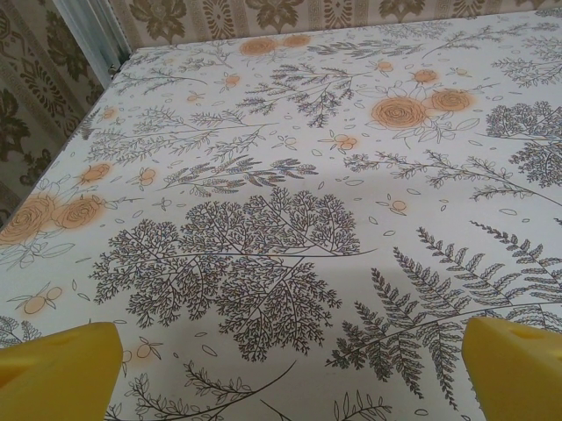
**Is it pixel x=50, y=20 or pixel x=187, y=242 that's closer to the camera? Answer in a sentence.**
The nearer to the camera, of pixel x=50, y=20 and pixel x=187, y=242, is pixel x=187, y=242.

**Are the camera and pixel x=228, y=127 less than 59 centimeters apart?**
Yep.

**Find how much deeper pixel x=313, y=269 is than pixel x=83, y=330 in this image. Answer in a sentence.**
Measured from the camera, pixel x=313, y=269 sits behind pixel x=83, y=330 by 10.0 centimeters.

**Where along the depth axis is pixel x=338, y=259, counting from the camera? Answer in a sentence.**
The depth at pixel x=338, y=259 is 18.6 centimeters.

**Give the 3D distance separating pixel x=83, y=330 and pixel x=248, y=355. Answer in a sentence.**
Pixel x=248, y=355 lies at a distance from pixel x=83, y=330 of about 9.1 centimeters.

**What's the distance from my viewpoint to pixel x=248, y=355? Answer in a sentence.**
Relative to the camera, pixel x=248, y=355 sits at a depth of 15.9 centimeters.

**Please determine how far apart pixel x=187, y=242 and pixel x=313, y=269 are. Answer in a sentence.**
Measured point to point, pixel x=187, y=242 and pixel x=313, y=269 are 7.8 centimeters apart.

